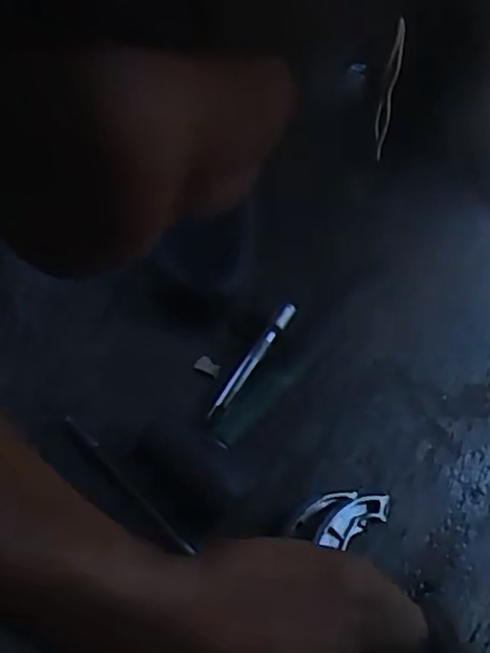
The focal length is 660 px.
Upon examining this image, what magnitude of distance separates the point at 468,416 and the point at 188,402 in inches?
9.42

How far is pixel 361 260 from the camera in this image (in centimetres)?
61.8

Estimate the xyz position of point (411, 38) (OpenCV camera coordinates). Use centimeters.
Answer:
(15.7, -27.1, 63.7)

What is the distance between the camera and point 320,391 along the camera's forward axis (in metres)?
0.554

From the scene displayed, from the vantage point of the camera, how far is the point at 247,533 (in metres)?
0.481

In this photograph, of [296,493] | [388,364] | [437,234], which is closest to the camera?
[296,493]

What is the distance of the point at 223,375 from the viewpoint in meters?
0.559

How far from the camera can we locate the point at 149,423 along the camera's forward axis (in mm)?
530

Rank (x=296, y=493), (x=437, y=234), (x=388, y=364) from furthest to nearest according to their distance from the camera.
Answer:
(x=437, y=234), (x=388, y=364), (x=296, y=493)

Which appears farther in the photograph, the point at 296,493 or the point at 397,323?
the point at 397,323

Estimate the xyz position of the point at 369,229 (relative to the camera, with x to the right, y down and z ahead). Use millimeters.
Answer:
(118, -92, 631)

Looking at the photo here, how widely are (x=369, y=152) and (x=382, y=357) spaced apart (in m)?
0.206

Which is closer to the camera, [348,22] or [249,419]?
[249,419]

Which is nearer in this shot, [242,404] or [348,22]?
[242,404]

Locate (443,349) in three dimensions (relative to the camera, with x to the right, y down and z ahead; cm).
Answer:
(17.8, 2.1, 58.9)

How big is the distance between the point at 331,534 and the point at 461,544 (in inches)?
4.63

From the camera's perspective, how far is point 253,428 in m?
0.524

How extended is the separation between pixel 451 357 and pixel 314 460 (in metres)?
0.161

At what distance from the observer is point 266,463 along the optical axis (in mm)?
517

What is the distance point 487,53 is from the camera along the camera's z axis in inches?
24.77

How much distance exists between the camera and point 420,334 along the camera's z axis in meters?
0.594

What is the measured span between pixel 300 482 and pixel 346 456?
0.046 m

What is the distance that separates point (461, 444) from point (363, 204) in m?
0.243
